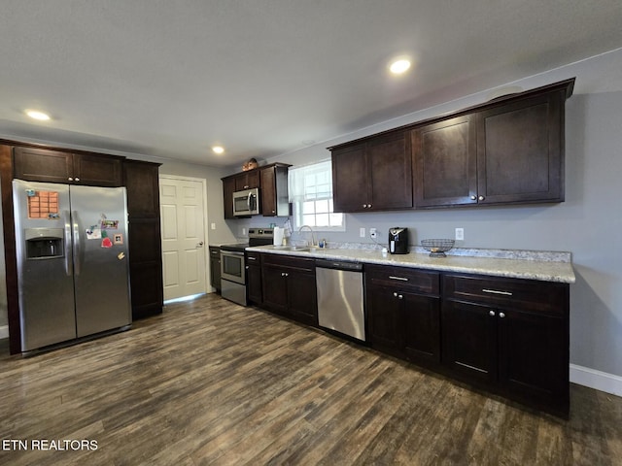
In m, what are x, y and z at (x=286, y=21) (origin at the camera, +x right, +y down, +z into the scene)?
(-0.14, -1.21, 1.52)

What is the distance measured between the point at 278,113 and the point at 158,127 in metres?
1.47

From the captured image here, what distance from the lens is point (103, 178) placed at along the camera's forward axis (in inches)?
126

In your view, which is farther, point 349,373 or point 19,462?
point 349,373

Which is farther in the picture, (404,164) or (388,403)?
(404,164)

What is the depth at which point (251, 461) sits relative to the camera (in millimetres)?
1430

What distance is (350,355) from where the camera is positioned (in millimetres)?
2543

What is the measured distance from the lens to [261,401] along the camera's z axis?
1.92 meters

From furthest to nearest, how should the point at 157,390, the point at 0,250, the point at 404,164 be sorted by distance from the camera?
the point at 0,250 > the point at 404,164 > the point at 157,390

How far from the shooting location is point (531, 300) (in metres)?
1.73

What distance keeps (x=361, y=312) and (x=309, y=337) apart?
71cm

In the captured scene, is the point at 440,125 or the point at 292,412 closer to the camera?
the point at 292,412

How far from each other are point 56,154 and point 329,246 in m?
3.36

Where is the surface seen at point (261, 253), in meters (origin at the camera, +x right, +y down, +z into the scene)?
(-0.71, 0.30, 3.81)

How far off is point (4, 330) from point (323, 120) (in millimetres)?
4576

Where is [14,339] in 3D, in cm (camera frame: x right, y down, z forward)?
(-303, 108, 269)

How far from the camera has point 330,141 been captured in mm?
3701

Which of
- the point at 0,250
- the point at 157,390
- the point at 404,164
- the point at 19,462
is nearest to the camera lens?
the point at 19,462

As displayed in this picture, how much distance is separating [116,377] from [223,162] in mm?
3684

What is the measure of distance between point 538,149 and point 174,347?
371 centimetres

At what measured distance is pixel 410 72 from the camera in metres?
2.06

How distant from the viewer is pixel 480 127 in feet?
7.03

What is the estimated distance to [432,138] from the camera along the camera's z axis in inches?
94.6
